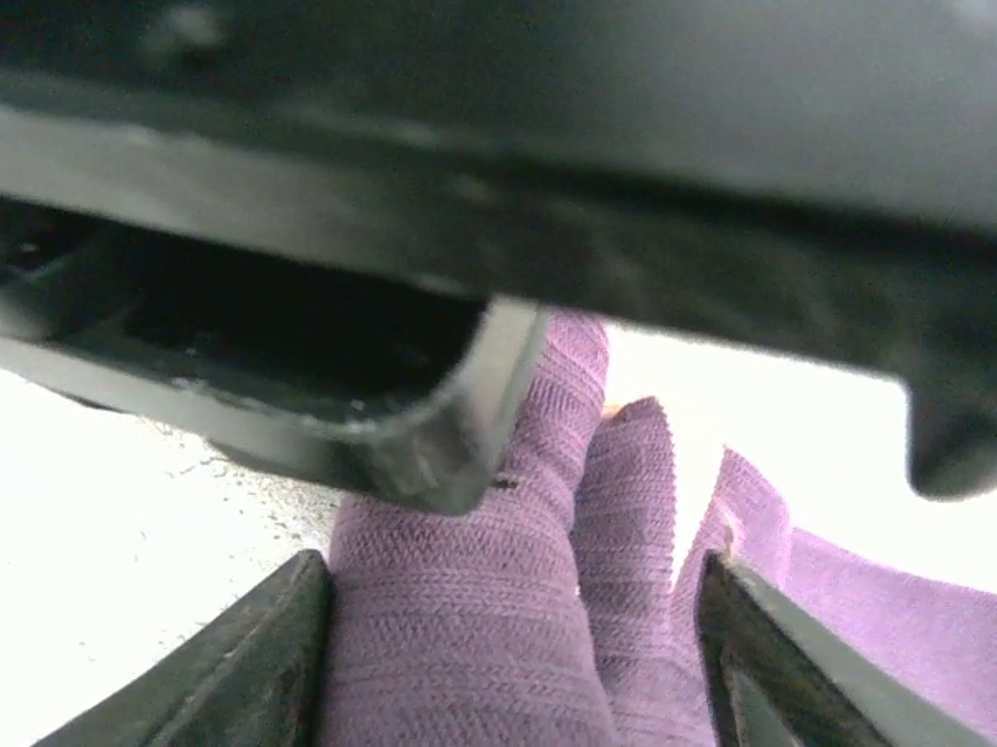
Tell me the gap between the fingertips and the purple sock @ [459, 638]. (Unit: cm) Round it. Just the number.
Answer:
2
